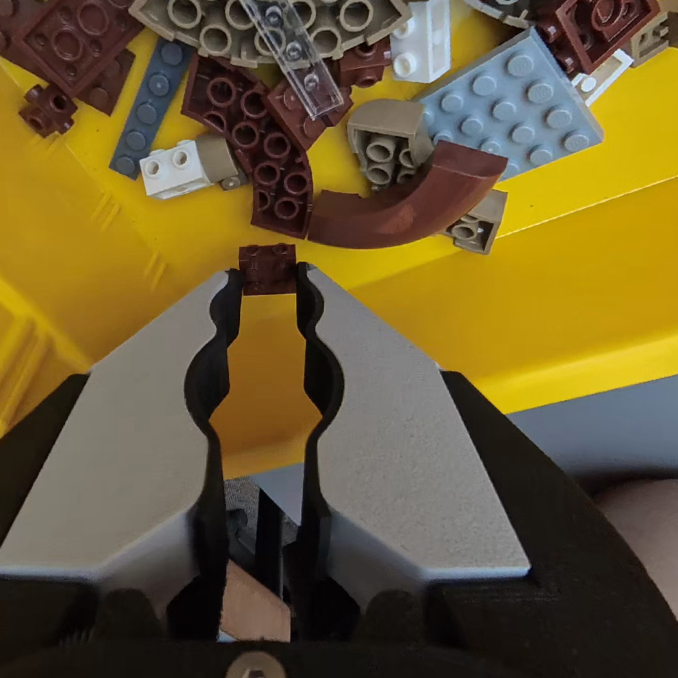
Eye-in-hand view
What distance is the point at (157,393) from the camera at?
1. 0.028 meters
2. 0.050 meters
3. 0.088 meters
3
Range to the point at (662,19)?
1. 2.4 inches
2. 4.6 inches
2
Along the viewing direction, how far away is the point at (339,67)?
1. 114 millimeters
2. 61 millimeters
1
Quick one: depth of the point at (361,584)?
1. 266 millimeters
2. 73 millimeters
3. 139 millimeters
2
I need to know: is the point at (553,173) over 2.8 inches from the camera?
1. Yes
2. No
1
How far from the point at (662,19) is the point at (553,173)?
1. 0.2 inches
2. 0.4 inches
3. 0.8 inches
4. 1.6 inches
4
